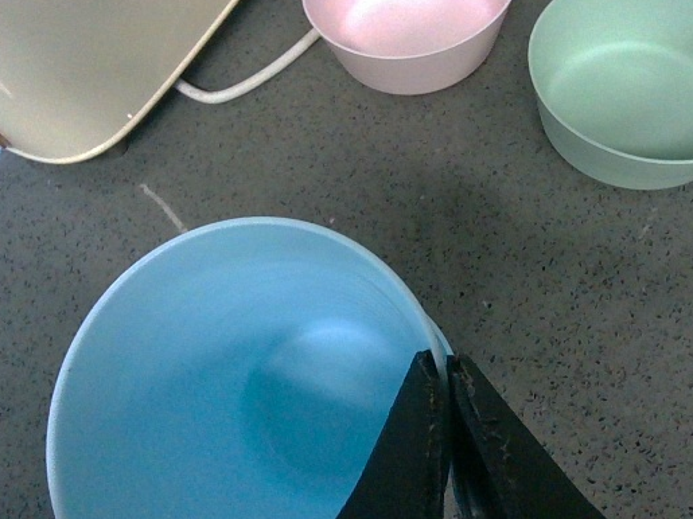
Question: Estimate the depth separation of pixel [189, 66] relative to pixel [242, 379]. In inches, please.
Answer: 7.3 inches

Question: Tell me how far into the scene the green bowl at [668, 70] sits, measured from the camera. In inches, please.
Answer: 10.7 inches

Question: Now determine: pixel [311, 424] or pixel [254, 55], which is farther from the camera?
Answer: Pixel [254, 55]

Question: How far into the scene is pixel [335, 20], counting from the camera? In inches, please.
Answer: 12.3 inches

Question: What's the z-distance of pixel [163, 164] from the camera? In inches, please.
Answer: 12.8 inches

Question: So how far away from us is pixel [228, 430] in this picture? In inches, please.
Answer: 6.1 inches

